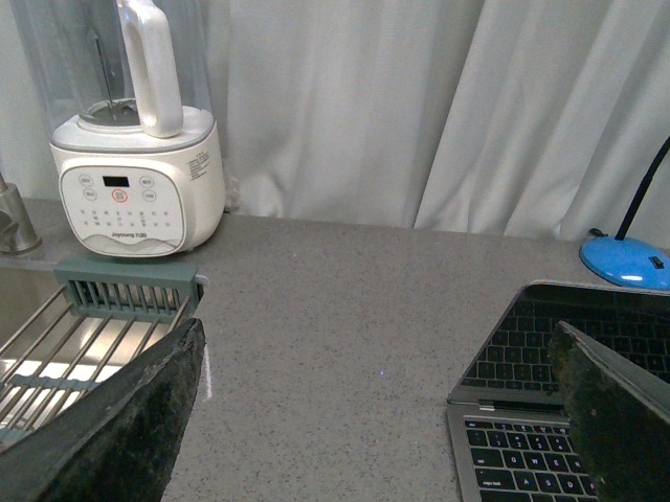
how far apart pixel (454, 312) and the white blender near (137, 168)
Report lengths in centimetres. Number only. -> 43
Which is the closer of the two, the sink rack near (95, 335) or pixel (533, 307)? -> pixel (533, 307)
Could you estimate how far the white blender near (137, 168) is from the camera? Report lengths in centimetres. Number only. -> 50
Depth check: which is nearer the camera, pixel (236, 293) or pixel (288, 165)? -> pixel (236, 293)
closer one? pixel (649, 198) / pixel (454, 312) -> pixel (454, 312)
Calculate the distance from the sink rack near (95, 335) to pixel (322, 397). Report lengths in centimetres. Number only. -> 35
